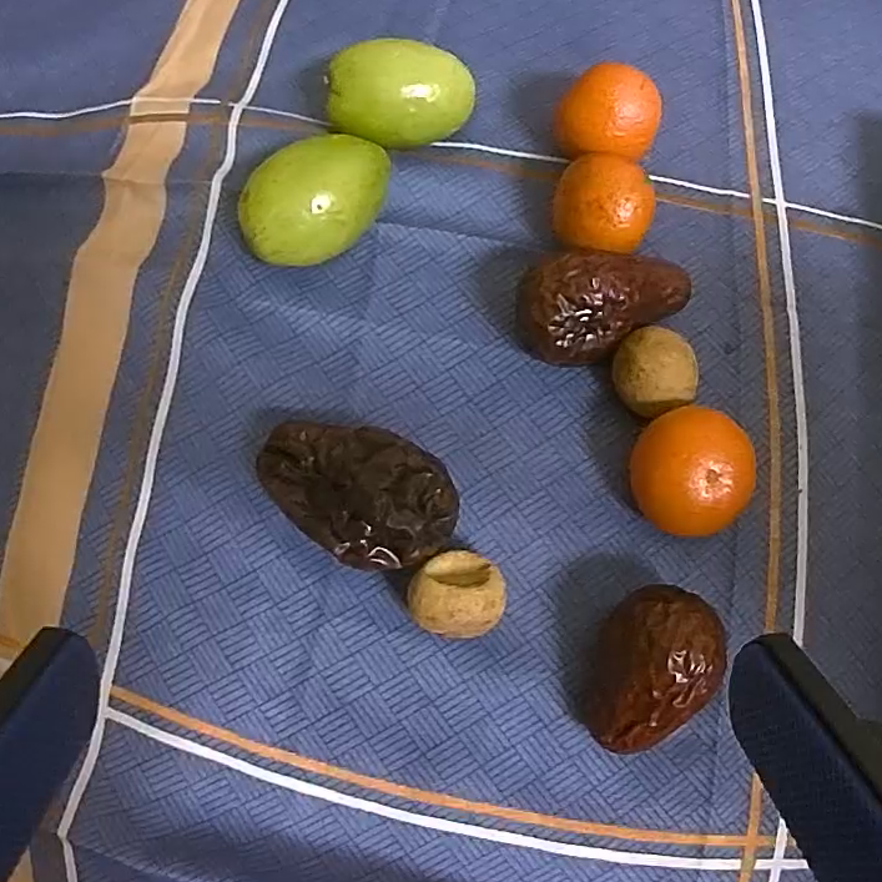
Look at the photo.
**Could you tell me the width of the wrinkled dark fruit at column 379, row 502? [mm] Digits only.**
35

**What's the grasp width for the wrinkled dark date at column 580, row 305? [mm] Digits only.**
30

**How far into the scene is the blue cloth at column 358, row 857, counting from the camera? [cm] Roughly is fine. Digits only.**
18

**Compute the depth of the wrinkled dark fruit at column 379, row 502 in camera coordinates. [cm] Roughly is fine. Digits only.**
19

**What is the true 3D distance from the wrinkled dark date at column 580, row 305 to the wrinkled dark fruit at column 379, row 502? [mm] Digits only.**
77

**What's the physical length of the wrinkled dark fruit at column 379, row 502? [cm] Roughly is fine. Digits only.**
6

